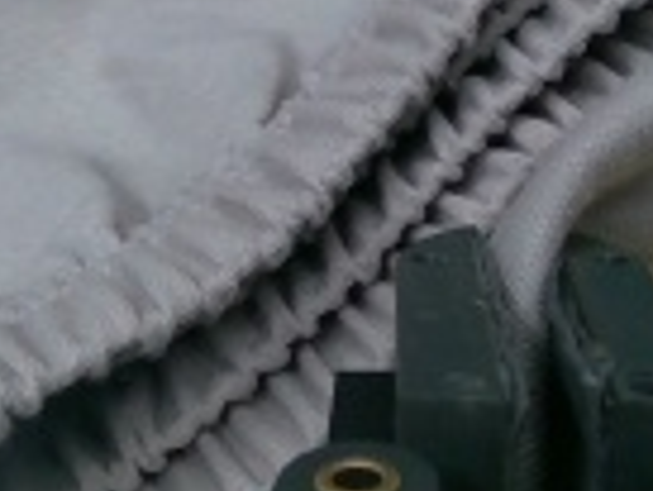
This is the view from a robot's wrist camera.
Estimate how far from the lens the gathered waistband at (364, 250) is.
Answer: About 11.2 cm.
Estimate how far from the lens the surface at (207, 64) is.
Answer: About 15.0 cm.
Estimate how far from the lens the surface at (564, 202) is.
Answer: About 9.5 cm.
Estimate how far from the lens the surface at (64, 193) is.
Answer: About 14.8 cm.
